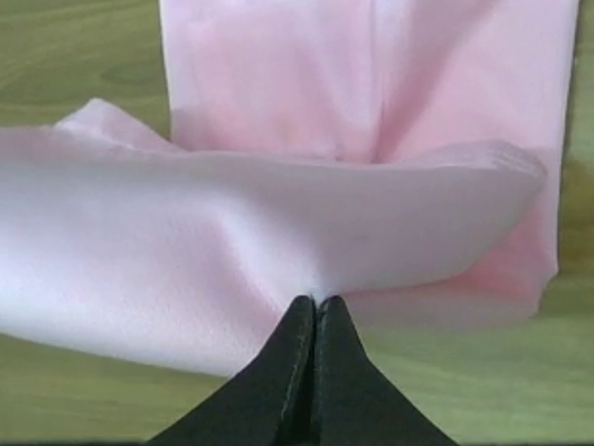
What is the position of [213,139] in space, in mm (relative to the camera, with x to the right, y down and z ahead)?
(-43, -43, 400)

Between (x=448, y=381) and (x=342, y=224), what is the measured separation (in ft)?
0.64

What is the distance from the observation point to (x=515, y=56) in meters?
0.32

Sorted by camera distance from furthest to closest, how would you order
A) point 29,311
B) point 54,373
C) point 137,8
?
point 54,373, point 137,8, point 29,311

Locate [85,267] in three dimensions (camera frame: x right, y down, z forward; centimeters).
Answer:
(-4.9, 1.0, 18.1)

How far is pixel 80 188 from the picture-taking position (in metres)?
0.20

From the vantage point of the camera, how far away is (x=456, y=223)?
0.21 meters

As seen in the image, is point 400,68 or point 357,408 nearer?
point 357,408

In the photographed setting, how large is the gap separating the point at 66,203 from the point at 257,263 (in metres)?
0.06

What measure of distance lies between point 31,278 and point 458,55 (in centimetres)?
21.6

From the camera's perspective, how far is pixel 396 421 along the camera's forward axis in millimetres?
86

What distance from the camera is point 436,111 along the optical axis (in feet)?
1.11

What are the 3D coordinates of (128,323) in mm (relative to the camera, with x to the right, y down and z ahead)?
(-38, 23, 174)

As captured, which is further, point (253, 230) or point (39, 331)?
point (39, 331)

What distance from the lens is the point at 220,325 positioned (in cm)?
16.5

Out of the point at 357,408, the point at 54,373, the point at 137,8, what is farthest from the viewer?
the point at 54,373

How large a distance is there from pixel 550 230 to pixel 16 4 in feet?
1.18

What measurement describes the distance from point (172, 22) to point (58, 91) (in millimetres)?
102

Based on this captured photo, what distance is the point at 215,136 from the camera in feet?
1.31

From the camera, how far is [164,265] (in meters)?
0.17

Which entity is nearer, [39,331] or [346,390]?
[346,390]

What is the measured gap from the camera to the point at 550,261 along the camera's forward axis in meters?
0.31

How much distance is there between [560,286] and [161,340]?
0.20 m
